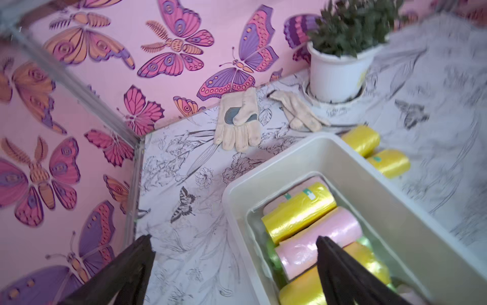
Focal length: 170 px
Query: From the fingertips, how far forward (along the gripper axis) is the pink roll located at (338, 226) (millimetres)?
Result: Roughly 117 mm ahead of the tips.
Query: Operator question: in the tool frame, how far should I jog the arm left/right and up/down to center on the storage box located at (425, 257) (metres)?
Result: To line the gripper up with the storage box located at (425, 257) in its own frame, it should move 0.224 m to the right and 0.109 m down.
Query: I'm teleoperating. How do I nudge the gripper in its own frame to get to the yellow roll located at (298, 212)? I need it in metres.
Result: Using the gripper's own axes, the move from the fingertips to the yellow roll located at (298, 212) is 0.104 m to the right, 0.127 m down and 0.147 m forward.
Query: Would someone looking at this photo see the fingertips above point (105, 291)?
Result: Yes.
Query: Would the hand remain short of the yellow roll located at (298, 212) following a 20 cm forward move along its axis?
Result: no
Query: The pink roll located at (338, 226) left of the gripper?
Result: no
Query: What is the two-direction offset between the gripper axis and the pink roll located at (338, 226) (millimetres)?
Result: To line the gripper up with the pink roll located at (338, 226) in its own frame, it should move 155 mm to the right and 123 mm down.
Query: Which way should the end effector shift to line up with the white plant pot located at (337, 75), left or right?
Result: I'd say right.
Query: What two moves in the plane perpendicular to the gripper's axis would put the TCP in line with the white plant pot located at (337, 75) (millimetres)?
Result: The gripper should go 236 mm to the right and 53 mm up.
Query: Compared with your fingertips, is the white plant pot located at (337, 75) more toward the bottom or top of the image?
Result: The white plant pot located at (337, 75) is nearer the top of the image than the fingertips.
